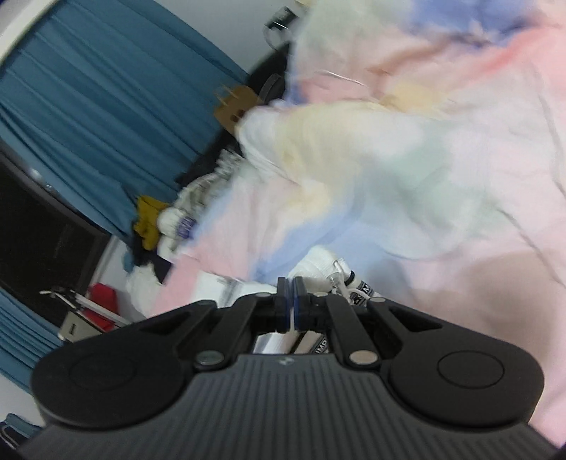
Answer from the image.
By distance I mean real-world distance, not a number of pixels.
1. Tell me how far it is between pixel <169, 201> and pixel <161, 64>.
approx. 3.1 feet
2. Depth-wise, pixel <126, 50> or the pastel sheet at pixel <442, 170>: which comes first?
the pastel sheet at pixel <442, 170>
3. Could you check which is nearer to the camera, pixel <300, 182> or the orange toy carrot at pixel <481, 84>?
not in this picture
